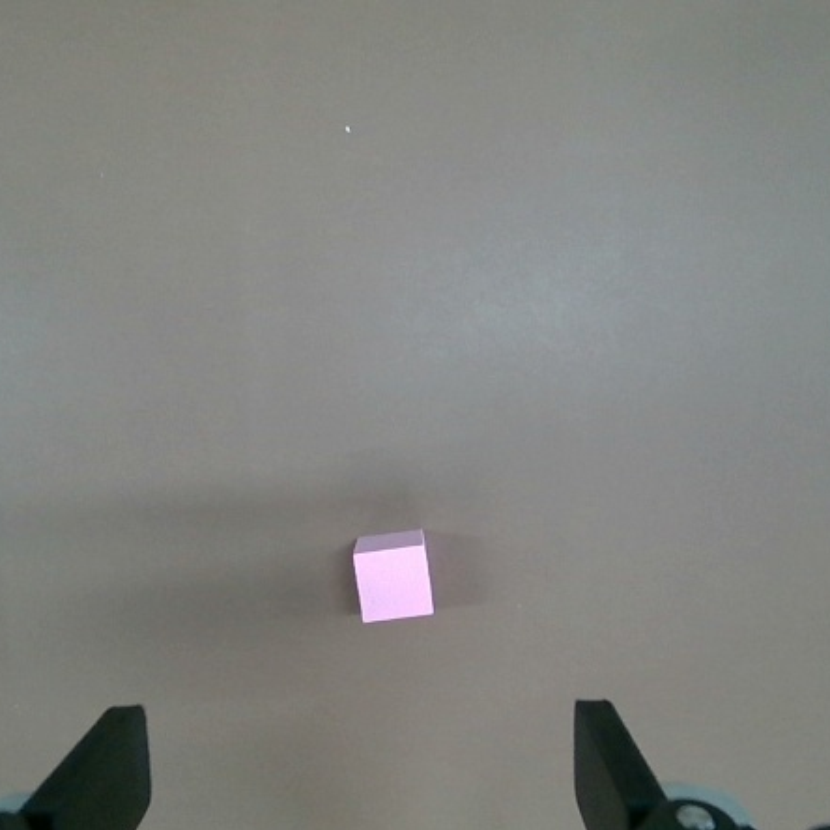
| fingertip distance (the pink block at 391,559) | 44.2 centimetres. |
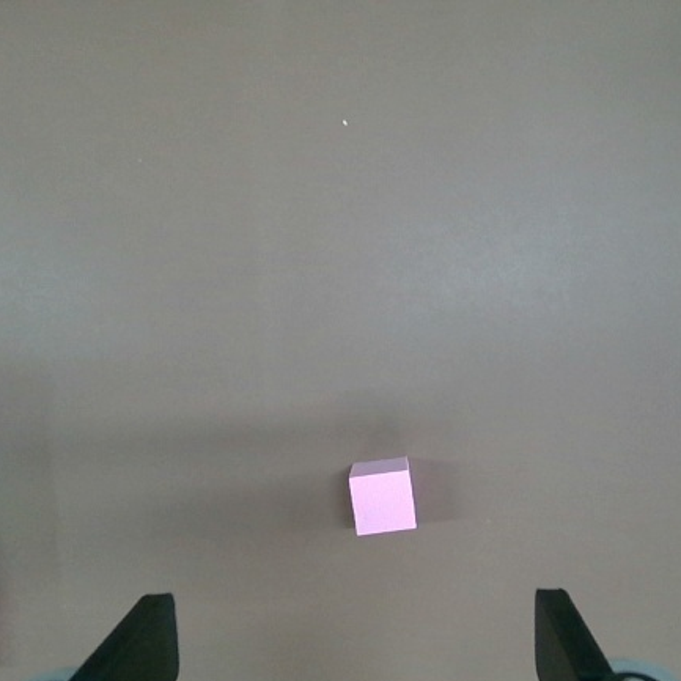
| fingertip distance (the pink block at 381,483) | 44.4 centimetres. |
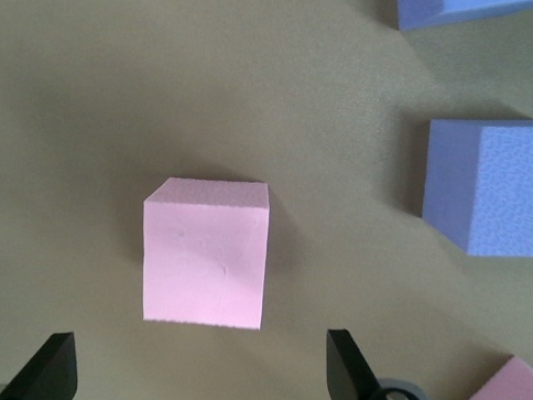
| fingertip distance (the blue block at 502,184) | 14.7 centimetres. |
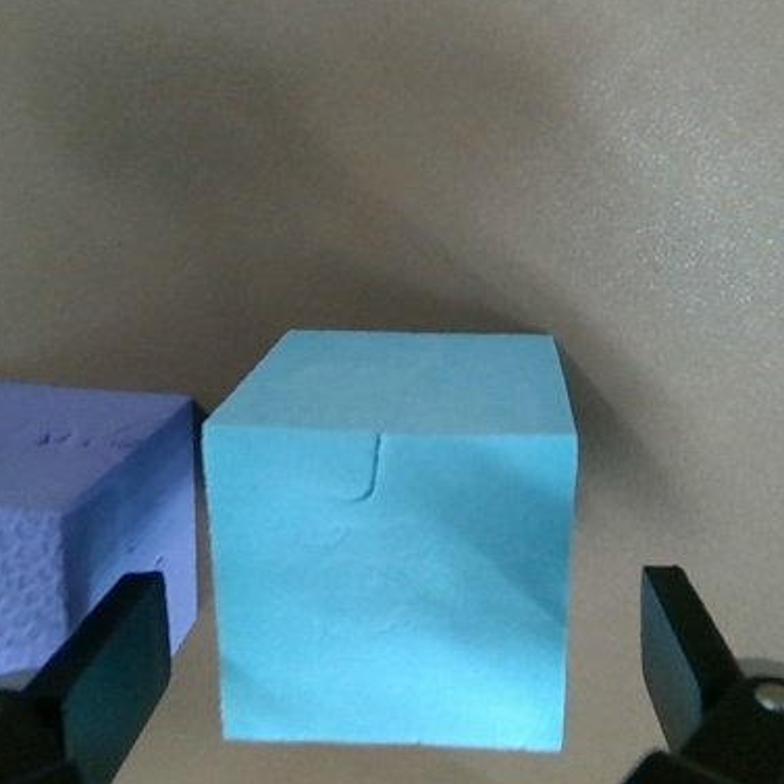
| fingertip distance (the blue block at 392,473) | 4.6 centimetres. |
